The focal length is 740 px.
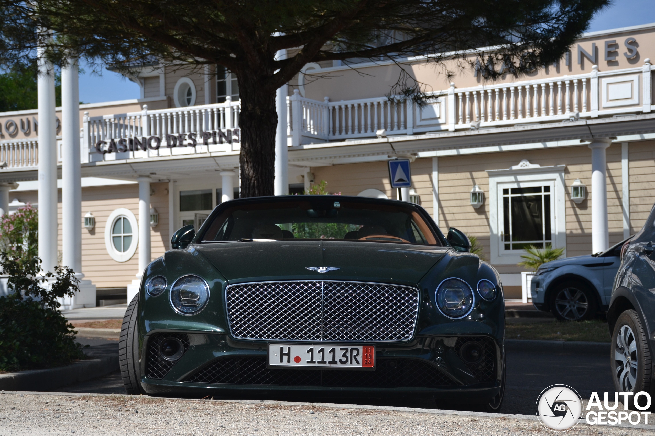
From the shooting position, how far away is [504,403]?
5.63 meters

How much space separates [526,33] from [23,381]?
675 centimetres

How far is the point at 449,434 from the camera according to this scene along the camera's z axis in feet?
11.1

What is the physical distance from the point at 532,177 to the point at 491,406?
1495cm

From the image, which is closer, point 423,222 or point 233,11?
point 423,222

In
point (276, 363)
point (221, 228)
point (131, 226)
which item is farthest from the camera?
point (131, 226)

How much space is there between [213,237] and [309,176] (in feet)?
50.6

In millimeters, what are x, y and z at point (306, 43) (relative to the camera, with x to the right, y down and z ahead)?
(-253, -2153, 9141)

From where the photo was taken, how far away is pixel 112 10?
26.7 ft

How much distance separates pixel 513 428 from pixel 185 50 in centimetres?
677

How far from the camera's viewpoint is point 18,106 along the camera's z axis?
5022cm

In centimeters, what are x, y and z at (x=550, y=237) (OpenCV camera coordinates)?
(548, 48, 1828)

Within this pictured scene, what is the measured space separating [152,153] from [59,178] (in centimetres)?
442

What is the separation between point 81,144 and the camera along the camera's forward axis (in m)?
22.0

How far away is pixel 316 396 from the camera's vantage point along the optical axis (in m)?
3.98

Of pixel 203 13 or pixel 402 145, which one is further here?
pixel 402 145

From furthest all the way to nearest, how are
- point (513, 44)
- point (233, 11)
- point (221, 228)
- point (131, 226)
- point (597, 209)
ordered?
1. point (131, 226)
2. point (597, 209)
3. point (513, 44)
4. point (233, 11)
5. point (221, 228)

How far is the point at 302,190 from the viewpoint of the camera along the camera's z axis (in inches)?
869

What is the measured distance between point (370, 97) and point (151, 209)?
8.32m

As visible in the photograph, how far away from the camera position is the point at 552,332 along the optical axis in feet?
34.8

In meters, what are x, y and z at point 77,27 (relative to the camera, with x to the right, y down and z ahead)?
(-3.05, -2.33, 9.06)

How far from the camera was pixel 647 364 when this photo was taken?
4.53 m

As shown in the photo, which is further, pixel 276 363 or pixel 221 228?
pixel 221 228
